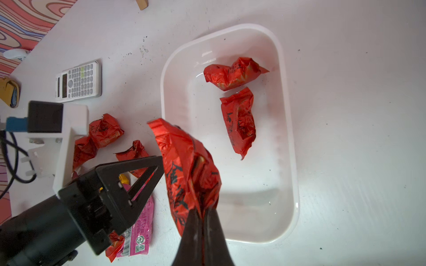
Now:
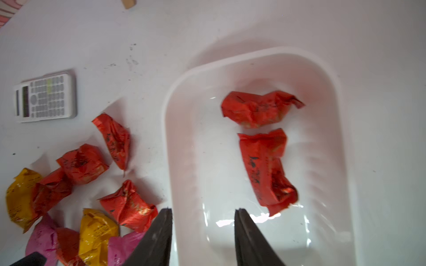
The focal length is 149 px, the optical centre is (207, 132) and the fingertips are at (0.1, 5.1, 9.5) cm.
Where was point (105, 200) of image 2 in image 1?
[119, 153]
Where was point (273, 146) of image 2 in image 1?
[241, 101]
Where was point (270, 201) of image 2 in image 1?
[239, 144]
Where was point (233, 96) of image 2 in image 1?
[213, 65]
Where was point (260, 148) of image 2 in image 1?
[233, 105]
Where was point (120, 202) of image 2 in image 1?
[130, 156]
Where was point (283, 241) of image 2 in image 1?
[255, 184]
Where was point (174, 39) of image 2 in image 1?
[176, 30]
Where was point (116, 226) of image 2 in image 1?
[127, 179]
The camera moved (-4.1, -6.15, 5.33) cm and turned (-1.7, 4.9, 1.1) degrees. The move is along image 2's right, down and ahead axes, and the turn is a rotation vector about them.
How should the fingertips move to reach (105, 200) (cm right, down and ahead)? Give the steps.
Match in image 1: (119, 153)
Lens distortion: small, but non-square pixels can throw off triangulation
Depth by eye ≈ 22.6 cm
Right of the camera ≈ -15.4 cm
Down from the camera ≈ 9.5 cm
From the fingertips = (right, down, depth) − fingertips = (-15.4, 9.5, 22.6) − (0.1, 5.1, 9.5) = (-15.5, 4.4, 13.1) cm
Would the fingertips close on that exact spot? no
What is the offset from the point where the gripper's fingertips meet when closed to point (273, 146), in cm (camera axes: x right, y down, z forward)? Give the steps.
Match in image 1: (241, 101)
Lens distortion: small, but non-square pixels can throw off triangulation
Depth by eye ≈ 16.8 cm
Right of the camera ≈ 7.5 cm
Down from the camera ≈ 1.4 cm
From the fingertips = (right, down, depth) − fingertips = (7.5, 1.4, 16.8) − (0.1, 5.1, 9.5) = (7.4, -3.7, 7.3) cm
Would the fingertips close on that exact spot? no
